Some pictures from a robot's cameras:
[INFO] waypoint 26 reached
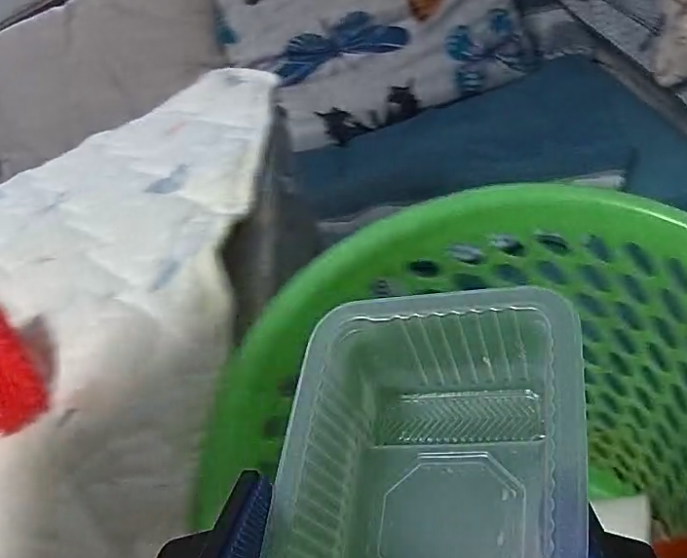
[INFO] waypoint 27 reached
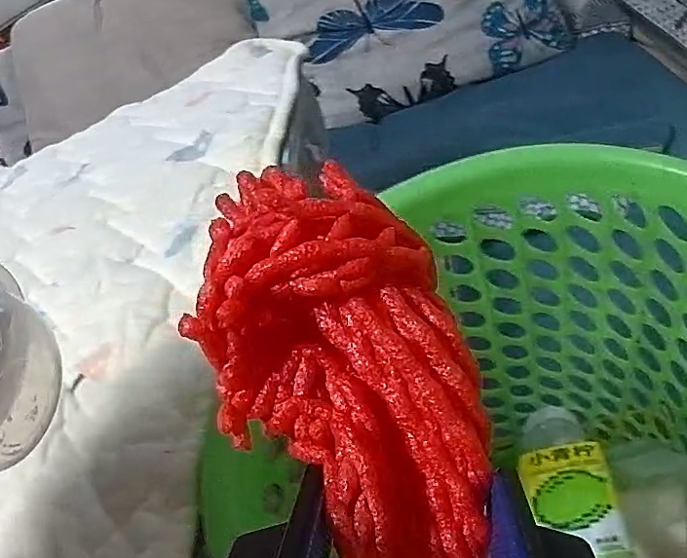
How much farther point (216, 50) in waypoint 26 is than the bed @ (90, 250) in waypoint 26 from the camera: 707 millimeters.
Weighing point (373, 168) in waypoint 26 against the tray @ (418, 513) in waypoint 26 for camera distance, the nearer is the tray @ (418, 513) in waypoint 26.
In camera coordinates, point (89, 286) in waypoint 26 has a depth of 367 millimeters.
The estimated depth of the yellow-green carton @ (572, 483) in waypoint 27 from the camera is 293 millimeters.
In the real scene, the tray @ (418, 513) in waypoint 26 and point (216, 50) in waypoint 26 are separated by 1145 millimeters, point to point.
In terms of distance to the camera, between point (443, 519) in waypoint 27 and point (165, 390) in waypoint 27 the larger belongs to point (165, 390) in waypoint 27.
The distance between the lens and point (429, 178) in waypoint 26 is 934 millimeters.
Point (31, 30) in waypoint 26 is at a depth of 1103 millimeters.
